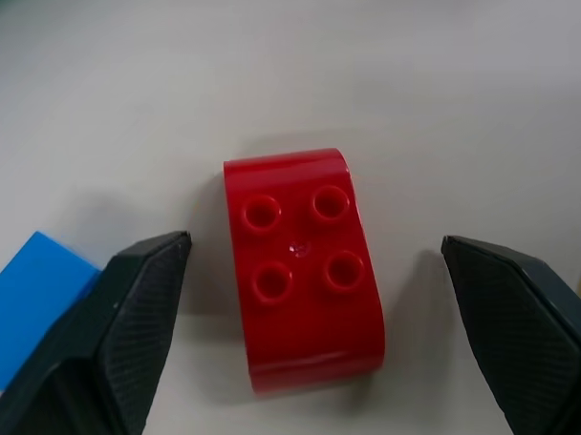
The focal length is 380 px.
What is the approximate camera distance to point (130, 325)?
64 mm

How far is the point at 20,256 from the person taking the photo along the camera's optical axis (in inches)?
3.79

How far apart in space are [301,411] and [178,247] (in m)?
0.05

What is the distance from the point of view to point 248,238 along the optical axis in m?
0.09

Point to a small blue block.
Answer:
(32, 303)

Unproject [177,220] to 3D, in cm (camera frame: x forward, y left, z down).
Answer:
(11.2, 3.4, 0.1)

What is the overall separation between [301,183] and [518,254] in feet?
0.17

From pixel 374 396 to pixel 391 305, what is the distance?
24 millimetres

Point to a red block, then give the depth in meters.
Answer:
[306,307], 0.086 meters

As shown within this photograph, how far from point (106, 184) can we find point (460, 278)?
103 millimetres

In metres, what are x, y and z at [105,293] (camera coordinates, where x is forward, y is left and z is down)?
(0.064, 0.032, 0.013)

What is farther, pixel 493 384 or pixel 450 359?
pixel 450 359

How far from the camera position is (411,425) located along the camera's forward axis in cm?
9.4

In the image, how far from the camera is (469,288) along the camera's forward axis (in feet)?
0.29

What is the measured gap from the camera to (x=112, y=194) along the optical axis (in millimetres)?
114

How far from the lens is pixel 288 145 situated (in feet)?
0.39

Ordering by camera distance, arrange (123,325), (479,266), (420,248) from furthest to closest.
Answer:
(420,248) > (479,266) > (123,325)

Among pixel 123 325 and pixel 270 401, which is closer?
pixel 123 325

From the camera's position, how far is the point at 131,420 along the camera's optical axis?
2.53 inches
